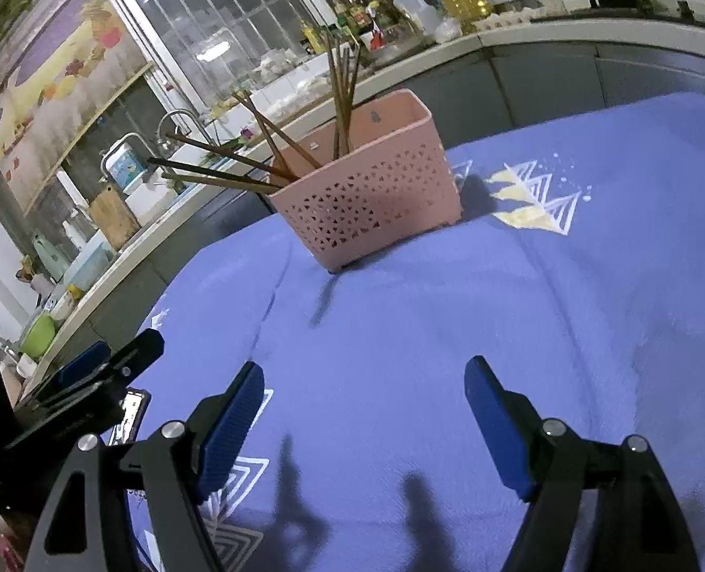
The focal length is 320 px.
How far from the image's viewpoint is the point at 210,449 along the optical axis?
0.238ft

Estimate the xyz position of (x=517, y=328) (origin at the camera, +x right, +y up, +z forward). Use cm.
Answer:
(10.6, -2.7, 18.8)

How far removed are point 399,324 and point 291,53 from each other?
126.8 cm

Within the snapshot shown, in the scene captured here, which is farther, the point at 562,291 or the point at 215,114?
the point at 215,114

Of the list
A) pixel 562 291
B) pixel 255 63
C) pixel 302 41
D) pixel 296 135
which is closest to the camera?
pixel 562 291

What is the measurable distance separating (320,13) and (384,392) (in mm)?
1443

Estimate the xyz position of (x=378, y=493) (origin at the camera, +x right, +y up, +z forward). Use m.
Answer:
(0.014, -0.122, 0.162)

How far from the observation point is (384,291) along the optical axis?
0.904 feet

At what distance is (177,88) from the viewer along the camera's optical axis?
1.01m

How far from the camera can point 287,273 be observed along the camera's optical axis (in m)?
0.38

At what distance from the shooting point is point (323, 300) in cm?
30.9

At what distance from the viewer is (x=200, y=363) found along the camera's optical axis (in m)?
0.35

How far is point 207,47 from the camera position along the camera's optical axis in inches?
41.02

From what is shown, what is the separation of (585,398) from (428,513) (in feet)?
0.35

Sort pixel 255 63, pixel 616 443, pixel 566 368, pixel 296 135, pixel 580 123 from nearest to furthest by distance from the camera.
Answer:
pixel 616 443
pixel 566 368
pixel 580 123
pixel 296 135
pixel 255 63

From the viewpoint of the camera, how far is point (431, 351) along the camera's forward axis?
213mm

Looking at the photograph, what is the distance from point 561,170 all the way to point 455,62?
0.64 meters

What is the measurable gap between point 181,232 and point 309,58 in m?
0.86

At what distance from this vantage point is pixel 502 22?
2.056ft

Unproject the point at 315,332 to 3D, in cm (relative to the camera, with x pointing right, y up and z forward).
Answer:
(-3.3, -4.1, 28.4)

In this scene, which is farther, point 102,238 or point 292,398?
point 102,238

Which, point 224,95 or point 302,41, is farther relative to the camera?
point 224,95

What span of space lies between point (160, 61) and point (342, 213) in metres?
1.38
